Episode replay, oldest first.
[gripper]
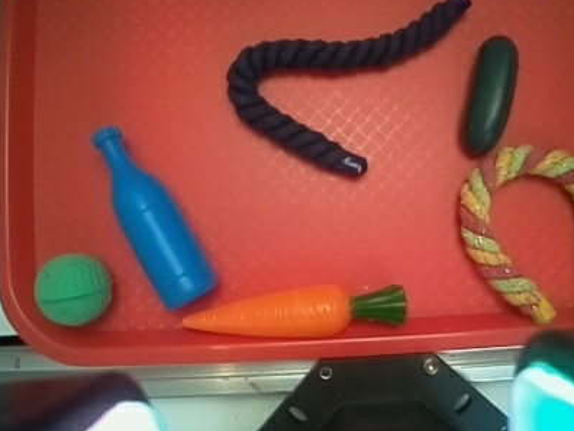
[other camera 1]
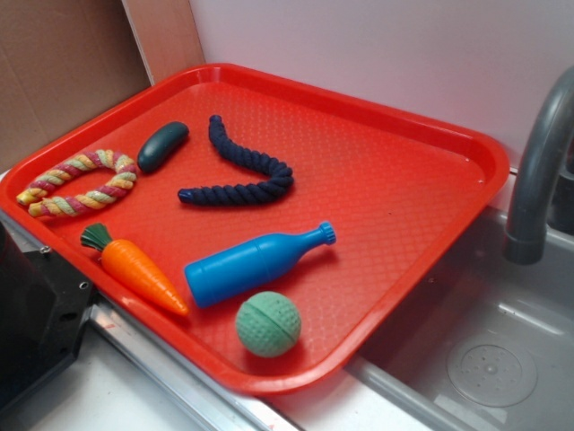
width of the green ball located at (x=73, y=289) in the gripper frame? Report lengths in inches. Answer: 1.6 inches.
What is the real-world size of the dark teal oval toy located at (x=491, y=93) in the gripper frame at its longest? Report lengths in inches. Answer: 2.6 inches.
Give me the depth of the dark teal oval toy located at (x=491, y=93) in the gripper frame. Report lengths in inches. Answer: 10.0 inches.
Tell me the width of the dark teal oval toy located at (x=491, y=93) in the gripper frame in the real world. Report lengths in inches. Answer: 0.9 inches.
